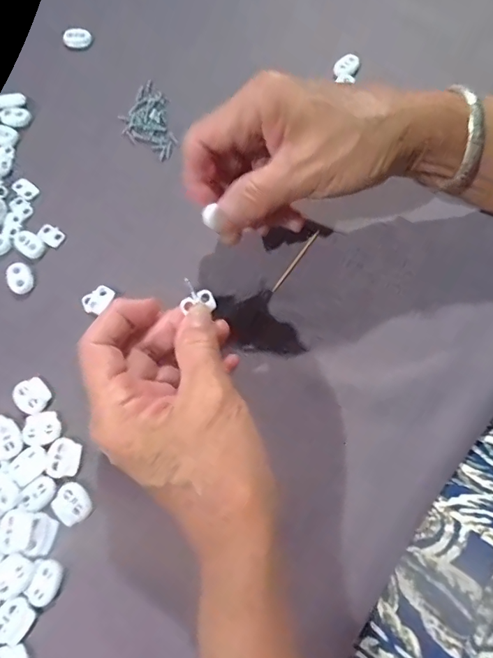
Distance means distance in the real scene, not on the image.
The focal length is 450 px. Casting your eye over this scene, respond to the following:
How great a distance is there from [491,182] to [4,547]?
0.338 m

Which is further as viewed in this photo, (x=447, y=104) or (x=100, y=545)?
(x=100, y=545)

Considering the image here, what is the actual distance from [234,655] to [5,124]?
0.369m

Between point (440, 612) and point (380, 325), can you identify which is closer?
point (440, 612)

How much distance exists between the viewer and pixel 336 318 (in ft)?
0.962

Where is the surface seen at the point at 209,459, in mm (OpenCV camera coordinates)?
(-15, 54, 186)

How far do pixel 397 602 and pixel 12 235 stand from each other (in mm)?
336

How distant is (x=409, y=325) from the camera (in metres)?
0.291

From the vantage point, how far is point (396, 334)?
289 mm

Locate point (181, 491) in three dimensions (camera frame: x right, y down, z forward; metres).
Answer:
(-0.027, 0.067, 0.186)

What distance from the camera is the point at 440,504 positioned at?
0.267m

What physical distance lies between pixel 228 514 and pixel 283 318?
139 mm

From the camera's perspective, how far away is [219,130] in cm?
22.9

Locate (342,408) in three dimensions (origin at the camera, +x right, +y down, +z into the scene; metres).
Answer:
(0.058, 0.048, 0.271)

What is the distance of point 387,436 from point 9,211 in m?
0.296

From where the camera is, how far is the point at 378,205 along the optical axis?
0.315 meters

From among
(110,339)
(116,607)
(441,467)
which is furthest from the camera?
(441,467)

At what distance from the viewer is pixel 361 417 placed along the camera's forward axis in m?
0.269

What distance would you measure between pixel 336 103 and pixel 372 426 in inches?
6.98

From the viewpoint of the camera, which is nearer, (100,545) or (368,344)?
(100,545)

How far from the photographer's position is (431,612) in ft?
0.783

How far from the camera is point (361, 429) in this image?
26.7 centimetres

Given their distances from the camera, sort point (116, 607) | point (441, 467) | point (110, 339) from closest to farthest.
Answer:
point (110, 339)
point (116, 607)
point (441, 467)
